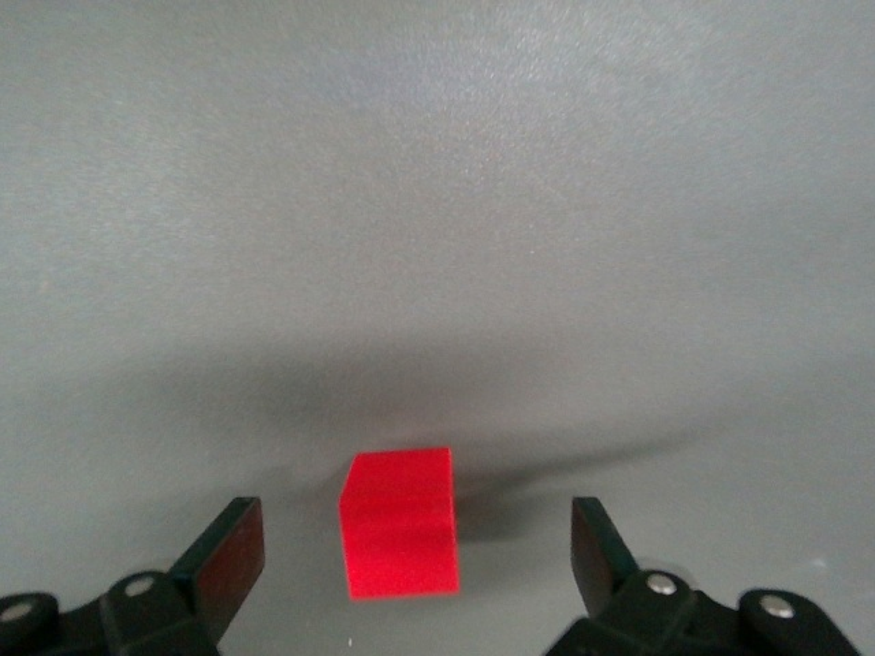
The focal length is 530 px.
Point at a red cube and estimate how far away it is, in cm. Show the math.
Location: (397, 498)
Edges: (393, 452), (402, 595)
Span in the image = √((402 - 393)² + (595 - 452)²) = 143 px
True span ≈ 4.7 cm
Depth = focal length × true span / span in the image = 530 × 4.7 / 143 = 17.4 cm
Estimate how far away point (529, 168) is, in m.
0.176
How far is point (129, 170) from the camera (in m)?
0.174
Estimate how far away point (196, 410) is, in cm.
19.1
